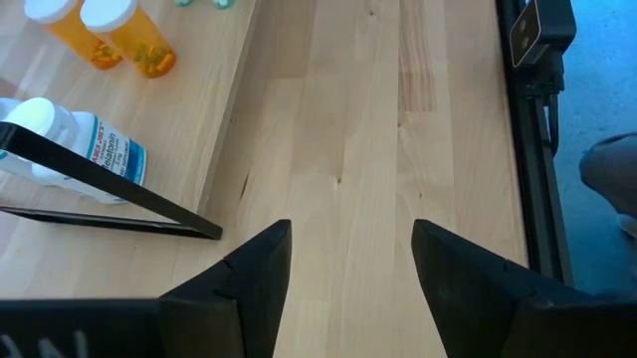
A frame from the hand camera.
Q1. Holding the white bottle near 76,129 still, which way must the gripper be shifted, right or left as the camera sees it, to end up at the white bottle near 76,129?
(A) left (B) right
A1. (A)

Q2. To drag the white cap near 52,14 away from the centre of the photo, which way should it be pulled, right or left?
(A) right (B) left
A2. (B)

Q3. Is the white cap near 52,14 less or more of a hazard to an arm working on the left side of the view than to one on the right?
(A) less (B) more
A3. (B)

